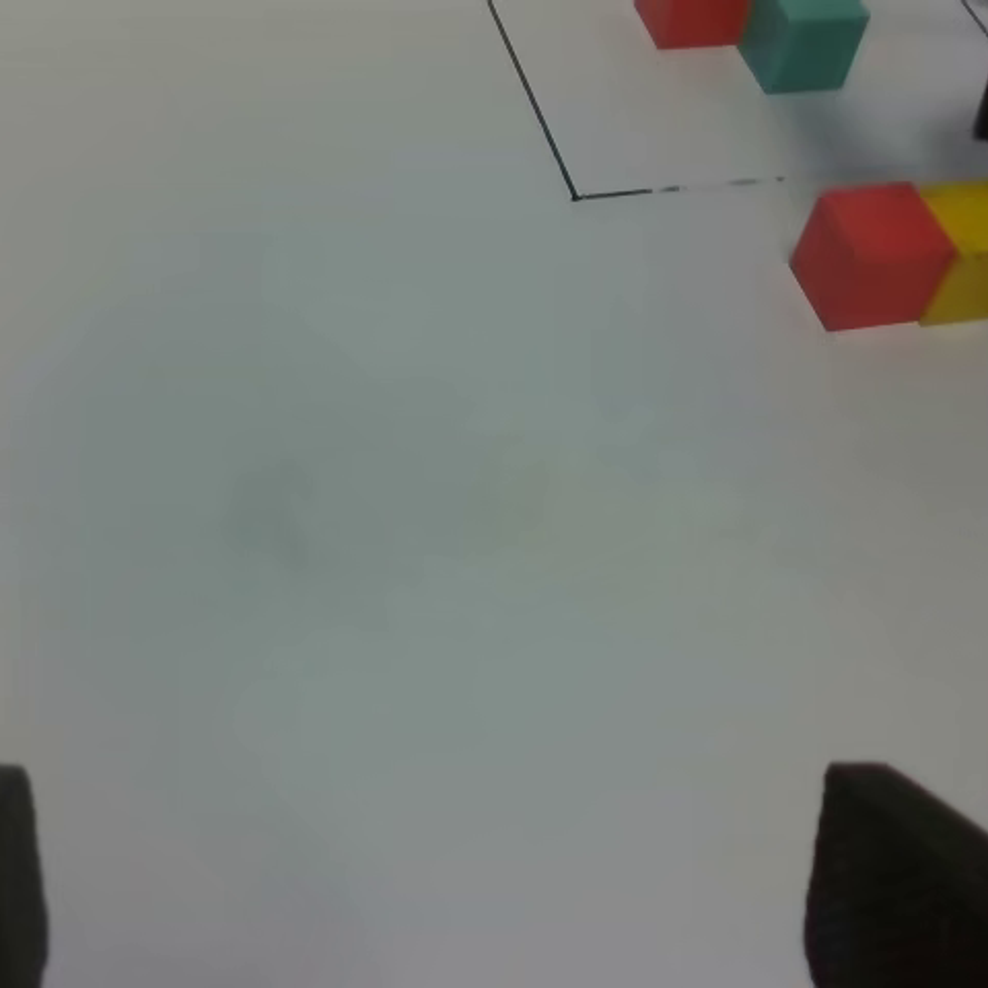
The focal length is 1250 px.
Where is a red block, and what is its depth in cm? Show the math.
Location: (871, 258)
Opposite edges: (793, 265), (950, 246)
Size in pixels = √((950 − 793)² + (265 − 246)²) = 158 px
True size ≈ 5.9 cm
Distance = focal length × true size / size in pixels = 1250 × 5.9 / 158 = 46.7 cm
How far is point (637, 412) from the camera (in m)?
0.467
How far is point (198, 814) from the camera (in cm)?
36.9
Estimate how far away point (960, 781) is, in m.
0.383
